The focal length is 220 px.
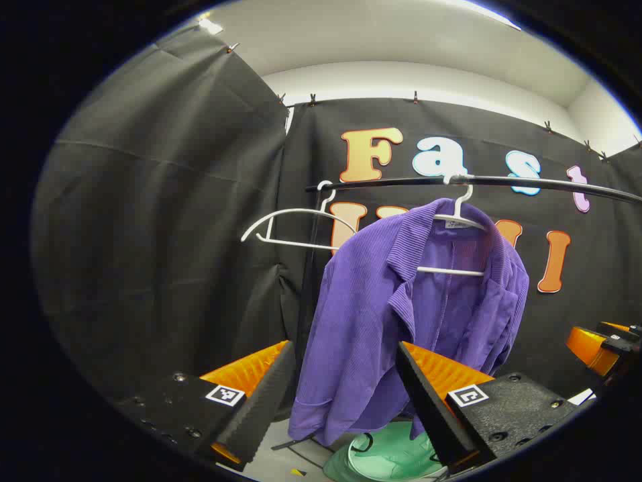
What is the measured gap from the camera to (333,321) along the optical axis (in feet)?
0.965

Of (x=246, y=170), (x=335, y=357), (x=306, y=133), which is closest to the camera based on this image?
(x=335, y=357)

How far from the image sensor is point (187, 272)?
576 millimetres

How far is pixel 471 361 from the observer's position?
0.819 ft

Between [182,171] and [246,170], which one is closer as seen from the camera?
[182,171]

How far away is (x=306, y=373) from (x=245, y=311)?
0.605m

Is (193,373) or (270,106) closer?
(193,373)

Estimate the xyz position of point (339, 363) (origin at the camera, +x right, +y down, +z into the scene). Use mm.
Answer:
(22, 217, 284)

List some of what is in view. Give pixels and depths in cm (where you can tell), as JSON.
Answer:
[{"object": "white hanger", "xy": [458, 219]}, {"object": "black rail", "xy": [524, 182], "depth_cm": 20.9}, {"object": "purple ribbed jacket", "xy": [383, 315], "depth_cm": 27.2}]

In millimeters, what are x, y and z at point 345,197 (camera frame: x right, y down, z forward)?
(95, -199, 845)

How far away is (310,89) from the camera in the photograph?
37.85 inches

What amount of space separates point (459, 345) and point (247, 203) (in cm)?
86.2

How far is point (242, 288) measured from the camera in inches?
31.80

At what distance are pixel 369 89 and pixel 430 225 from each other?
3.596 feet

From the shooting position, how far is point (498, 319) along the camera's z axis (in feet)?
0.827

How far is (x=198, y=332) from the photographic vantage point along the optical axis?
0.582 meters

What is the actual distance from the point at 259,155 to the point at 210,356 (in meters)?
0.950

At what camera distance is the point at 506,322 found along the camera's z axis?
24.4 cm
